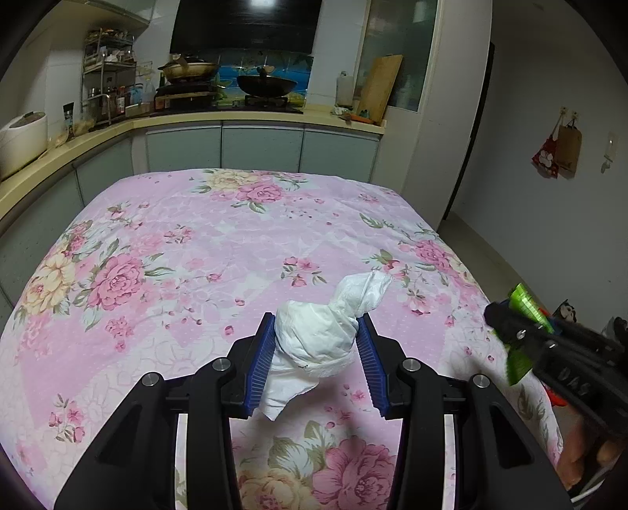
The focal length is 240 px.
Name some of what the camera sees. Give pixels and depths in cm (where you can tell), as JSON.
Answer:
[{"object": "leaning wooden cutting board", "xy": [379, 86], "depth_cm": 93.9}, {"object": "white rice cooker", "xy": [22, 137]}, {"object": "metal wire spice rack", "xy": [107, 97]}, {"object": "black wok", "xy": [267, 84], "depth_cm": 89.9}, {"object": "pink floral quilted cloth", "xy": [220, 251], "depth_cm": 26.4}, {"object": "beige L-shaped kitchen counter", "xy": [79, 153]}]

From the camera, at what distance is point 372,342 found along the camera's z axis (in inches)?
3.63

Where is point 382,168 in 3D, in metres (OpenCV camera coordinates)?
(0.328, -0.439, 1.068)

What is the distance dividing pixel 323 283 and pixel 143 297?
0.613ft

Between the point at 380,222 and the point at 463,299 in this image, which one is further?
the point at 380,222

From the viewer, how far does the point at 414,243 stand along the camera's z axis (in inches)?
13.23

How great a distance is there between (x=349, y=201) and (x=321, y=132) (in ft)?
2.377

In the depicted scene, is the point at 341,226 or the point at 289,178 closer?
the point at 341,226

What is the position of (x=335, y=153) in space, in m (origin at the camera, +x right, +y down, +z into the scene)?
(0.102, -0.499, 1.053)

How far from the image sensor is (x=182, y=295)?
207 millimetres

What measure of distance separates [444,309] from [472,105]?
1.033 m

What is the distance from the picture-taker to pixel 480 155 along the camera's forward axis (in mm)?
1723

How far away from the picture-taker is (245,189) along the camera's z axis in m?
0.390

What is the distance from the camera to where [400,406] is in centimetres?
6.1

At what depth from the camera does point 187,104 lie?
0.895 metres

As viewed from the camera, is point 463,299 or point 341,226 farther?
point 341,226

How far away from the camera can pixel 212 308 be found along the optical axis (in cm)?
20.4

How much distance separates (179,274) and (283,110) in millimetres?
1042
